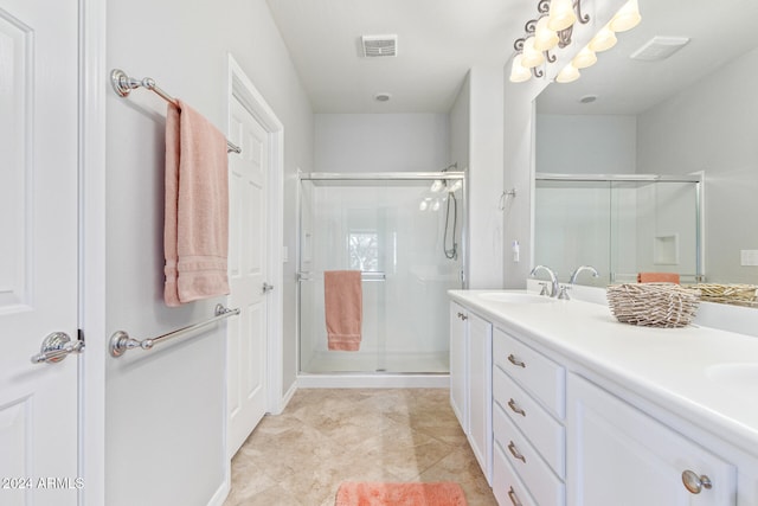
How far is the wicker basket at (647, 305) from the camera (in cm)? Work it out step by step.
Edge pixels: (608, 304), (699, 304)
True size ≈ 29.1 cm
Size in the image = 699 − 608 = 91 px
Focal length ≈ 340 px
Distance = focal length × true size ÷ size in the image = 340 × 29.1 ÷ 91 = 108.7 cm
